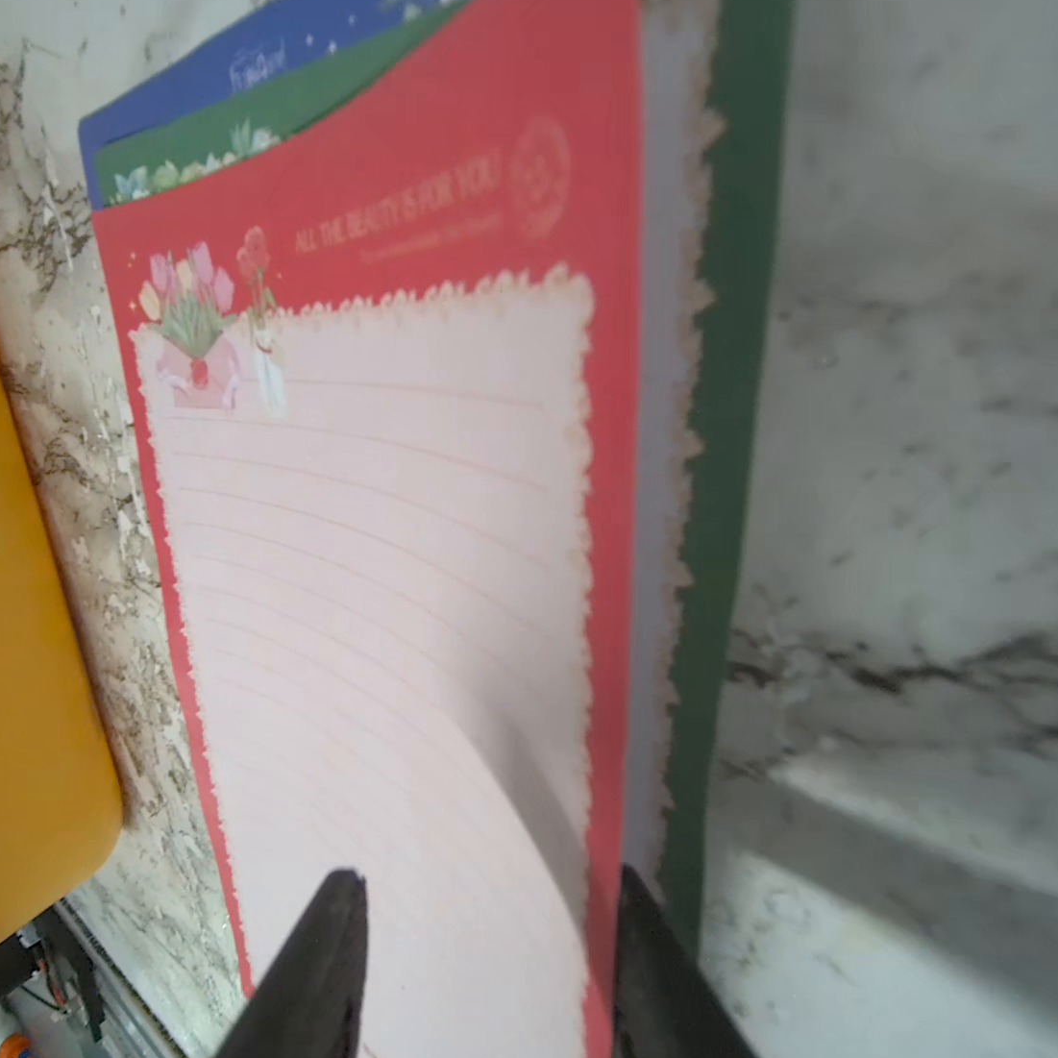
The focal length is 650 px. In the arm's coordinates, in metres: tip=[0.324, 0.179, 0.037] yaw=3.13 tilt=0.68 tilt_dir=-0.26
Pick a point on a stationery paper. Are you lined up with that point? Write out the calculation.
Stationery paper: at (383, 569)
Going straight down, the gripper lands at: (568, 800)
Offset right in the image ≈ -0.041 m
Offset up in the image ≈ 0.033 m
Image right, in the arm's axes = (cos(yaw), sin(yaw)) = (cos(3.13), sin(3.13)) = (-1.000, 0.012)
Image up, in the arm's axes = (-sin(yaw), cos(yaw)) = (-0.012, -1.000)
Move = offset right × image right + offset up × image up = -0.041 × (-1.000, 0.012) + 0.033 × (-0.012, -1.000) = (0.041, -0.033) m
Goal = tip + move = (0.324, 0.179) + (0.041, -0.033) = (0.365, 0.146) m
Length of the move = √(0.041² + (-0.033)²) = 0.053 m
Lined up (within 0.02 m)? 0.053 ≥ 0.02, so no
